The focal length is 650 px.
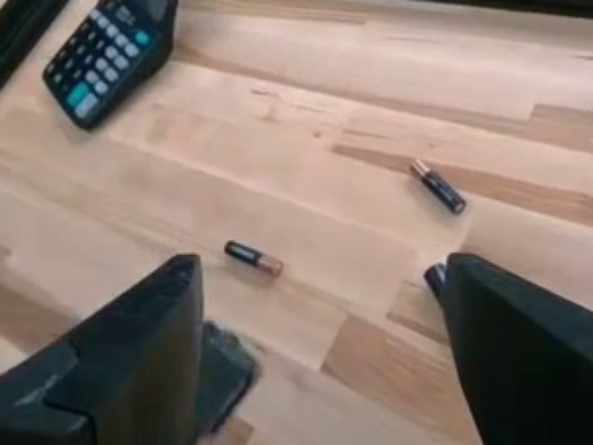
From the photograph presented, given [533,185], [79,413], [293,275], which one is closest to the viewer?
[79,413]

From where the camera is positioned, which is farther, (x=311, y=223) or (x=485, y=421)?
(x=311, y=223)

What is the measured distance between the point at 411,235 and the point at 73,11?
473mm

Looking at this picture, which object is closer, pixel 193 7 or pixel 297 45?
pixel 297 45

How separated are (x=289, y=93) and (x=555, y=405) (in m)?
0.435

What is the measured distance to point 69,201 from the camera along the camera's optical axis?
534 mm

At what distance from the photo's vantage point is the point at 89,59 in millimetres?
579

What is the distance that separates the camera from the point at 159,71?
1.860 feet

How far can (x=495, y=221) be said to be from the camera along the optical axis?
380 millimetres

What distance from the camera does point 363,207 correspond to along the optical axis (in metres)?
0.419

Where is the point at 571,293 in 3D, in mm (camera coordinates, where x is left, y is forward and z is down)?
(-143, 346, 36)

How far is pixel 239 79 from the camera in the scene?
1.711 feet

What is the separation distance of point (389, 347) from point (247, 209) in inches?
5.65

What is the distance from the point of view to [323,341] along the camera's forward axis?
388 millimetres

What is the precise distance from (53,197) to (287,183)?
0.221 meters

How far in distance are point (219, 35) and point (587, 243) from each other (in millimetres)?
349

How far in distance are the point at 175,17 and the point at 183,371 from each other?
1.688ft

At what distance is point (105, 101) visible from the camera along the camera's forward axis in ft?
1.809

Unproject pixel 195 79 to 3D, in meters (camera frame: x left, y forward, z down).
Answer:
(0.086, 0.543, -0.122)

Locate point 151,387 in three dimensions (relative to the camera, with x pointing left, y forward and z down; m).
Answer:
(0.017, 0.075, 0.019)

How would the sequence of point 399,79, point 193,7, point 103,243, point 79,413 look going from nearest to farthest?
point 79,413
point 399,79
point 103,243
point 193,7

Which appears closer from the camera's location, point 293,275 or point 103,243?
point 293,275

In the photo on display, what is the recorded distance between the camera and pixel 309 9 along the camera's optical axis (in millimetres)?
527
